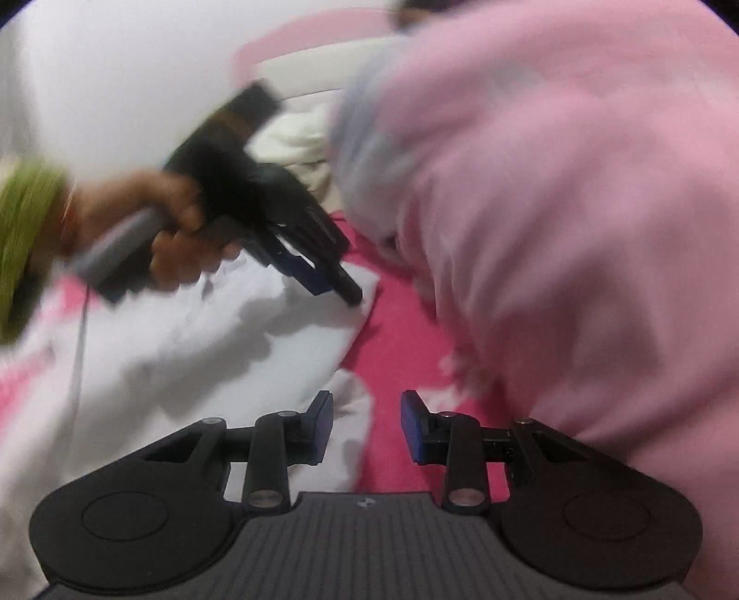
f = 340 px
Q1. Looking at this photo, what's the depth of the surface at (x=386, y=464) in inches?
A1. 7in

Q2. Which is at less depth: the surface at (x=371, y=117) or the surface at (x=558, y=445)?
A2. the surface at (x=558, y=445)

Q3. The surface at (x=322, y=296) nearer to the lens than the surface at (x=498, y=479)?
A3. no

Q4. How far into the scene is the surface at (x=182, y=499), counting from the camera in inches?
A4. 2in

